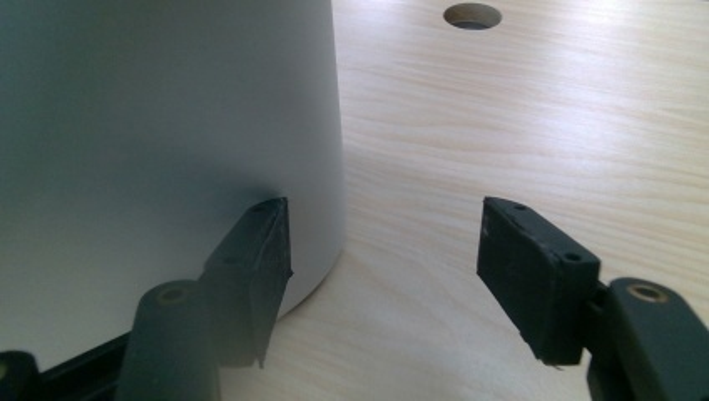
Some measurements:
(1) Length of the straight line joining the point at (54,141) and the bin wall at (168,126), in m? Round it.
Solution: 0.02
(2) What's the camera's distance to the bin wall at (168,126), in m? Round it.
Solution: 0.08
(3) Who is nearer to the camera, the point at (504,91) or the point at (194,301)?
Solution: point at (194,301)
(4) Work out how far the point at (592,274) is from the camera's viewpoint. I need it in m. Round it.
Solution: 0.07
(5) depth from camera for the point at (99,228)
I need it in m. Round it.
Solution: 0.08
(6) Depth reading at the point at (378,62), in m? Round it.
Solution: 0.28
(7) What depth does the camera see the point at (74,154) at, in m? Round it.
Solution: 0.07
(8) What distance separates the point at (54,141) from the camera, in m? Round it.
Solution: 0.07
